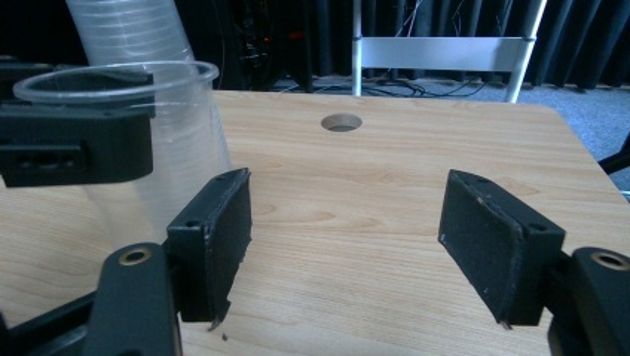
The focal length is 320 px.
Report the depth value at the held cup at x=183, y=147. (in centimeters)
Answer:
19.9
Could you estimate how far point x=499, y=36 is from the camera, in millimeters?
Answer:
1764
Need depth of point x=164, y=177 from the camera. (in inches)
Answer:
8.0
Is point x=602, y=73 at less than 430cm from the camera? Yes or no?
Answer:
yes
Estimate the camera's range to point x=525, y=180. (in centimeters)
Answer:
28.4
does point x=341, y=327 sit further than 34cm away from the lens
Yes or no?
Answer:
no
